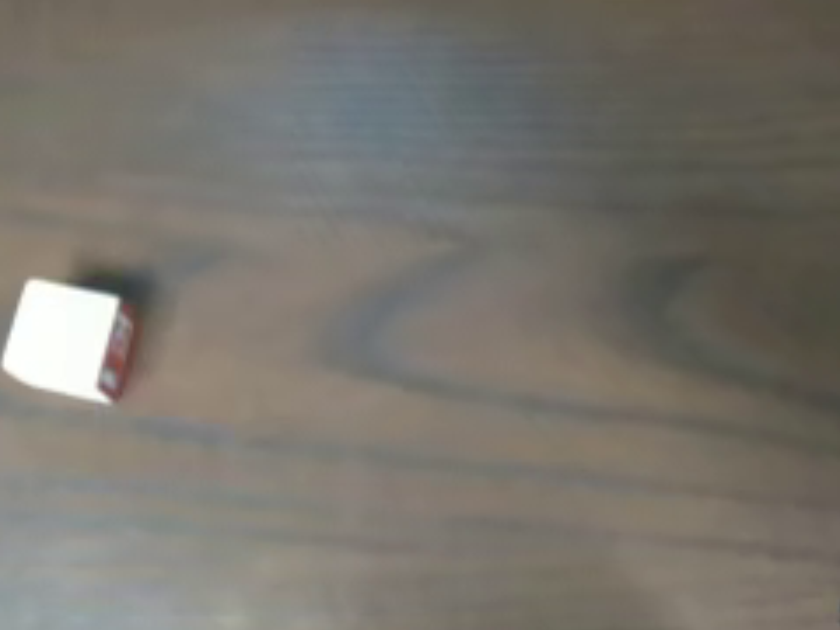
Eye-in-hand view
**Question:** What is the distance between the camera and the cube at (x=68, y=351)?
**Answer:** approximately 352 millimetres

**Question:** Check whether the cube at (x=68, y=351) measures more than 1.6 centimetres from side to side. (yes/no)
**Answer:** yes

